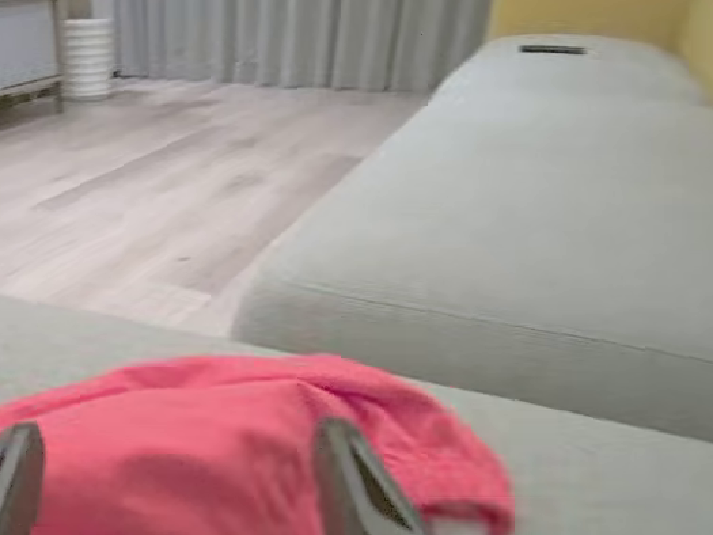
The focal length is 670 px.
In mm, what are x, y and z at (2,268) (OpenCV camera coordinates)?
(-782, -16, 1391)

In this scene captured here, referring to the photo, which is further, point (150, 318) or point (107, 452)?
point (150, 318)

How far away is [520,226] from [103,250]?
1104 mm

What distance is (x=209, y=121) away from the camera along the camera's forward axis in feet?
9.753

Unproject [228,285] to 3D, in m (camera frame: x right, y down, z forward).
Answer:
(-0.262, 0.034, 1.410)

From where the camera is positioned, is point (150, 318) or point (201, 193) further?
point (201, 193)

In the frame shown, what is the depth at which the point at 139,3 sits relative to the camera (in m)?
3.889

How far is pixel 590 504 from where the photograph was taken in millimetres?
312

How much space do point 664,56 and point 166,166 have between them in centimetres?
143.7

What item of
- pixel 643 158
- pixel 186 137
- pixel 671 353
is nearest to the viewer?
pixel 671 353

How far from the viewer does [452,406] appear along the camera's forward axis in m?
0.393

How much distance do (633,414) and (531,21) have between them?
246.4 centimetres

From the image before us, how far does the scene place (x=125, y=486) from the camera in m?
0.178

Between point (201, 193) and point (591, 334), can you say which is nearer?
point (591, 334)

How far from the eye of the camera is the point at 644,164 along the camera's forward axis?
949 millimetres

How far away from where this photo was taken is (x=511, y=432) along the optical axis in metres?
0.367

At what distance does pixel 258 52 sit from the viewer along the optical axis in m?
3.859

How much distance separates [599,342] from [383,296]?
0.167 meters

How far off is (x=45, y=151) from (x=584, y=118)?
1.862 metres

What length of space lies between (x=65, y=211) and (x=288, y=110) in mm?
1590

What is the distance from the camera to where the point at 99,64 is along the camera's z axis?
3.270m

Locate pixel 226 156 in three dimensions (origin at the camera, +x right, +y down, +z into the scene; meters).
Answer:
(-0.452, -0.389, 2.402)

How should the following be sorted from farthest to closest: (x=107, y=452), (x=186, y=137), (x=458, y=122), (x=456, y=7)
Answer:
(x=456, y=7) > (x=186, y=137) > (x=458, y=122) > (x=107, y=452)
